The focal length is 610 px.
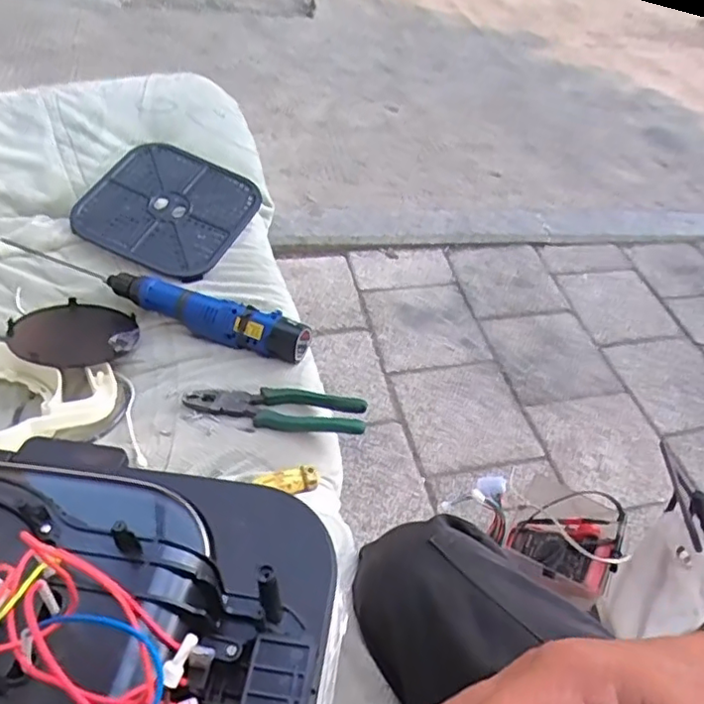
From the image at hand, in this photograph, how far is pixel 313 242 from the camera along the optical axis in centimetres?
138.5

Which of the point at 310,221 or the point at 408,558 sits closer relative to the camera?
the point at 408,558

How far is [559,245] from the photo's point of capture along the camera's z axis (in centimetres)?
153.0

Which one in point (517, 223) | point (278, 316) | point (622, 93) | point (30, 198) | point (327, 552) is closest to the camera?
point (327, 552)

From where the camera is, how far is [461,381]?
48.70 inches

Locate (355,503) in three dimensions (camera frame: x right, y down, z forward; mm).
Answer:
(6, 256, 1036)

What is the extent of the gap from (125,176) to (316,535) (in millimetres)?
675

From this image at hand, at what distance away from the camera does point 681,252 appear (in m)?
1.618

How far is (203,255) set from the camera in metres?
0.827

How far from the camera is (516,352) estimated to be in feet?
4.281

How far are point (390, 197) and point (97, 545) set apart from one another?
4.280 ft

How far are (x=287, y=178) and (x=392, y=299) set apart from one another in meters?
0.468

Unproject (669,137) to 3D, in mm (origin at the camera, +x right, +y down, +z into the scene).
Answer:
(933, -630, 1794)

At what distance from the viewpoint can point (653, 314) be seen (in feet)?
4.712

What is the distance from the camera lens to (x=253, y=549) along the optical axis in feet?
1.256

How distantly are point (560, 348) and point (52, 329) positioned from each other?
0.991m

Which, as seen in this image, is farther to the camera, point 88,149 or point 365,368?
point 365,368

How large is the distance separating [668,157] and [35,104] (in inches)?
64.78

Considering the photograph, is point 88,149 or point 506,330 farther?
point 506,330

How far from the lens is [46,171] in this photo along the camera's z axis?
34.17 inches

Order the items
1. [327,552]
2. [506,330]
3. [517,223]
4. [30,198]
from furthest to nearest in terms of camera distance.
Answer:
[517,223], [506,330], [30,198], [327,552]

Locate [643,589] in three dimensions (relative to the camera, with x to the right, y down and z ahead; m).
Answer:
(0.399, 0.326, 0.836)

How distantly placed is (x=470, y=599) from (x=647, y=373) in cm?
102.3
